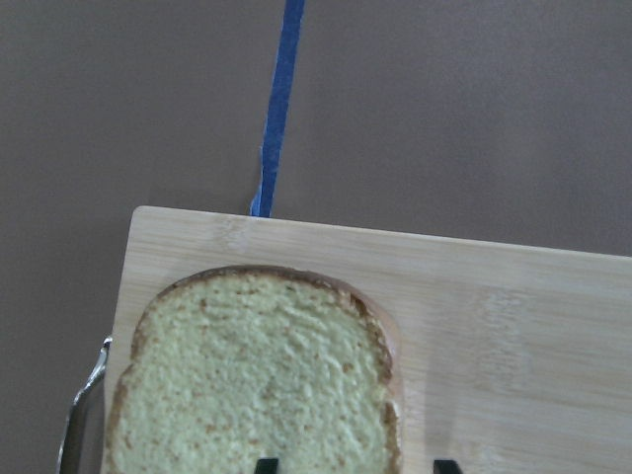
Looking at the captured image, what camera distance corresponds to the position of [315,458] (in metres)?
0.16

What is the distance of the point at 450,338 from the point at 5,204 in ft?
0.78

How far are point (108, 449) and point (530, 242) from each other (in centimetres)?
18.9

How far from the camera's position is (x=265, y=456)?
16.5 centimetres

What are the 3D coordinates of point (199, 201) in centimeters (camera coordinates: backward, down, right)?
(-22.1, -1.6, -5.7)

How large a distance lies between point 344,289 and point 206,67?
5.40 inches

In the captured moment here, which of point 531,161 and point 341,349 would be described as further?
point 531,161

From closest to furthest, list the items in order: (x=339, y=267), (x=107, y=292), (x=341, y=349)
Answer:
(x=341, y=349), (x=339, y=267), (x=107, y=292)

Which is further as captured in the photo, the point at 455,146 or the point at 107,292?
the point at 107,292

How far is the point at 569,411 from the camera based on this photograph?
164 mm

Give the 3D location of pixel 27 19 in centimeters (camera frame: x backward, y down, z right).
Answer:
(-25.7, -12.3, -16.4)

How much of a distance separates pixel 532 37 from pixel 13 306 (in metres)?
0.28

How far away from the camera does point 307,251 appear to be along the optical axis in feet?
0.63

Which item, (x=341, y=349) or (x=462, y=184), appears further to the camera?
(x=462, y=184)

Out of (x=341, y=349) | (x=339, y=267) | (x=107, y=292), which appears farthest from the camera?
(x=107, y=292)

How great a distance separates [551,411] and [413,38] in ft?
0.54

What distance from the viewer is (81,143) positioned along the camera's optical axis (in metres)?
0.24

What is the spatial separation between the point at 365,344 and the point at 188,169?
4.89 inches

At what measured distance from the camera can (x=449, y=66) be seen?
20.3cm

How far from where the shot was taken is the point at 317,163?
0.21m

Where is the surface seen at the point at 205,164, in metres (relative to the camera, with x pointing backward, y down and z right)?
(-0.223, -0.035, -0.054)

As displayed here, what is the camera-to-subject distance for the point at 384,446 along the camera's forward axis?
158 mm

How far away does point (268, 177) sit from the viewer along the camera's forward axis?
0.21m
